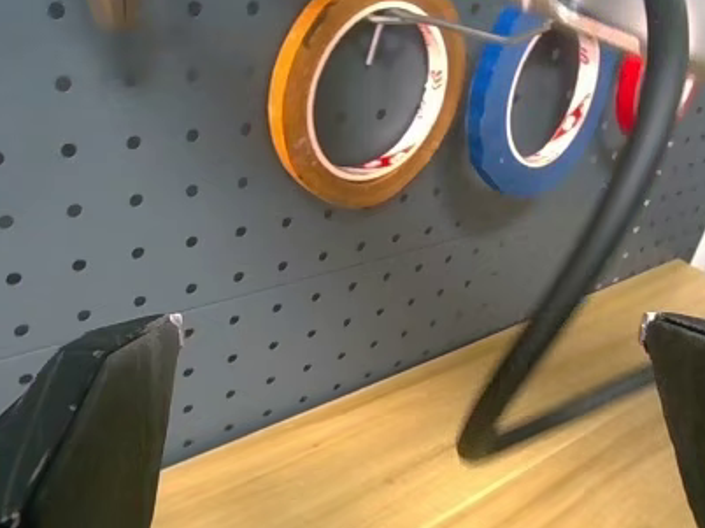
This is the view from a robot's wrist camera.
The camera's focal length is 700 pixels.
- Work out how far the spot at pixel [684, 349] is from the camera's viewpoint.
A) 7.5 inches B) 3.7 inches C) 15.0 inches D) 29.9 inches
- B)
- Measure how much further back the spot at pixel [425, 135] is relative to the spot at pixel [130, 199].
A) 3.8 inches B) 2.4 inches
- B)
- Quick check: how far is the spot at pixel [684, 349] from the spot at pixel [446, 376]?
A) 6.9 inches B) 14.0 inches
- B)
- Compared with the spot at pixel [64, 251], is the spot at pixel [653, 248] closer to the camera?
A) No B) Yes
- A)
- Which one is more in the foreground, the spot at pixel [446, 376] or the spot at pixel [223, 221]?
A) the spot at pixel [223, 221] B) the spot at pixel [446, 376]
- A)
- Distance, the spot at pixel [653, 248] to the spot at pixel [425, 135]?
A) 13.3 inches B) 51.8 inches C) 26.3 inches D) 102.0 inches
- A)
